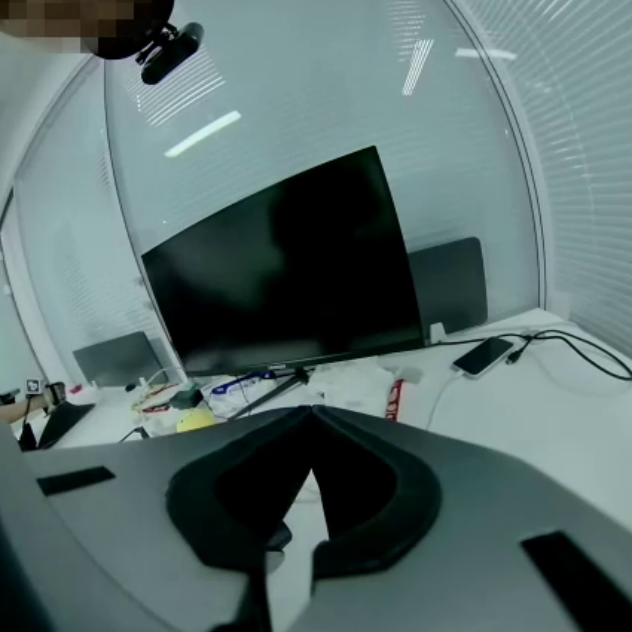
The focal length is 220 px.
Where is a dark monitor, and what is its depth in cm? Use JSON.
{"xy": [295, 277], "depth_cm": 41.9}
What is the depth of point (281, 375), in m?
0.598
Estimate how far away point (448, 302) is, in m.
0.522
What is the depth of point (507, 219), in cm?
47.0
